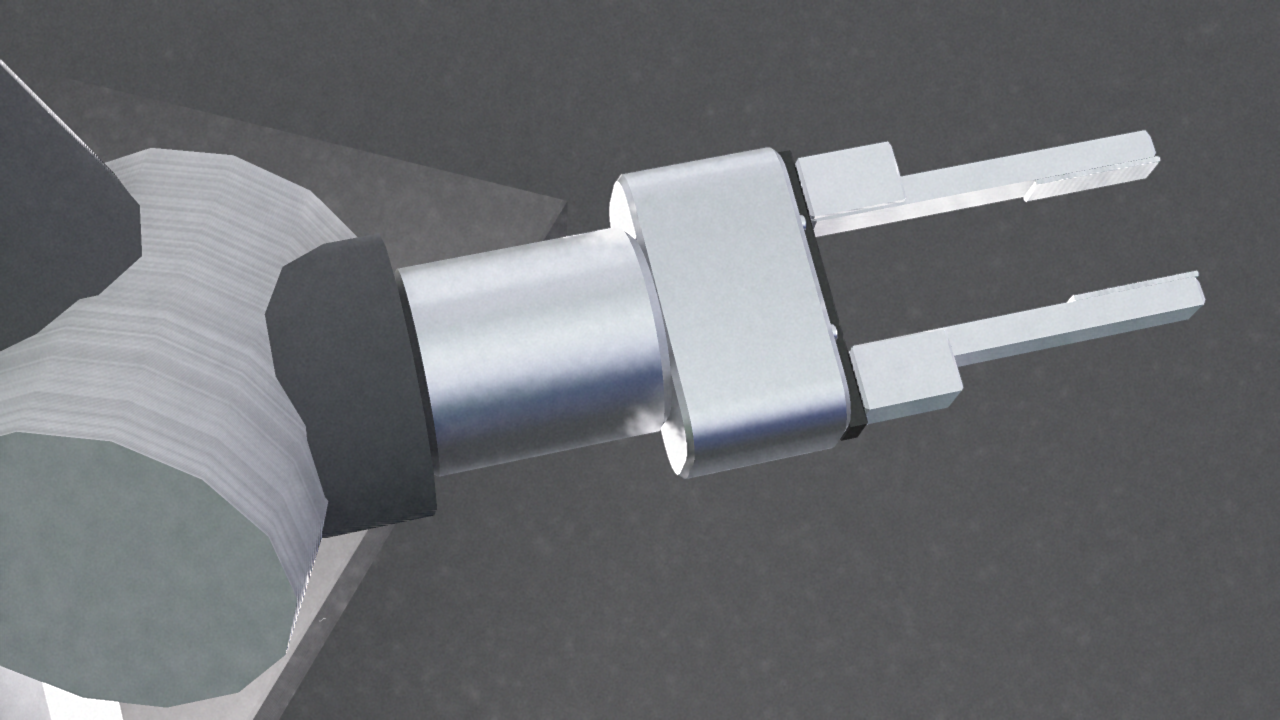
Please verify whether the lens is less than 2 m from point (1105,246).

no

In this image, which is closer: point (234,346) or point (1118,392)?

point (234,346)

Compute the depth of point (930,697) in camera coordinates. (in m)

2.15 m

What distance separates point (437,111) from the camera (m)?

2.83 m

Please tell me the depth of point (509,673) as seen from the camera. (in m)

2.16 m

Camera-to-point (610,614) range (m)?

2.22 m

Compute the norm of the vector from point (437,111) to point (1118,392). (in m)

0.96 m

